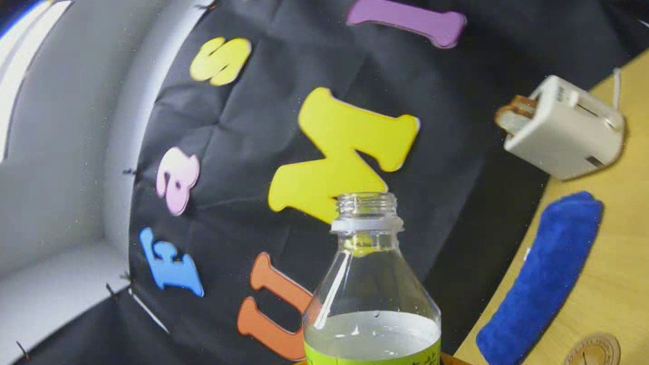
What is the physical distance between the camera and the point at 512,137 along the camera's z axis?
472mm

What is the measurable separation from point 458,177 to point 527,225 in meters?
0.187

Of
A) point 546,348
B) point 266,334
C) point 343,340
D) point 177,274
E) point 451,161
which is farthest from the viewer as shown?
point 177,274

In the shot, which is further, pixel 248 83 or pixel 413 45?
pixel 248 83

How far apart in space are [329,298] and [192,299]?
2.911ft

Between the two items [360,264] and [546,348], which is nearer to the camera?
[360,264]

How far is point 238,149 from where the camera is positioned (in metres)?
0.727

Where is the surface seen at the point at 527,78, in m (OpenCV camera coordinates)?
(0.429, -0.297, 0.491)

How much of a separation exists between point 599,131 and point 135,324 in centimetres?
140.1

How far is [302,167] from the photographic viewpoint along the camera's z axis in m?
0.651

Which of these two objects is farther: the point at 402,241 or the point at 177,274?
the point at 177,274

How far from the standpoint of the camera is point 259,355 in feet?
2.151

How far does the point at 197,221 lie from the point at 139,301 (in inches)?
21.75

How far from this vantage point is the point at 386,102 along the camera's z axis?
591mm

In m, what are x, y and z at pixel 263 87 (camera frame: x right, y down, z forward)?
(-0.168, -0.293, 0.723)

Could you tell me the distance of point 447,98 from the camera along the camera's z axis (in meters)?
0.542

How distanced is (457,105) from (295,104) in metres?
0.370

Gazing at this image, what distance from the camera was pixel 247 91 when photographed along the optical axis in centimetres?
74.2

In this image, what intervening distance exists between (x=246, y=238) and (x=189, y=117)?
0.476 meters

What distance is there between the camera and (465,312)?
19.33 inches

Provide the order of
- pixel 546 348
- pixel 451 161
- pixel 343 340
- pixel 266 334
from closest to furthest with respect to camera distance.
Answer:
pixel 343 340 < pixel 546 348 < pixel 451 161 < pixel 266 334

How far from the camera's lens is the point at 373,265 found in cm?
10.1

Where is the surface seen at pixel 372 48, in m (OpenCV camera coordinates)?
(0.097, -0.365, 0.606)
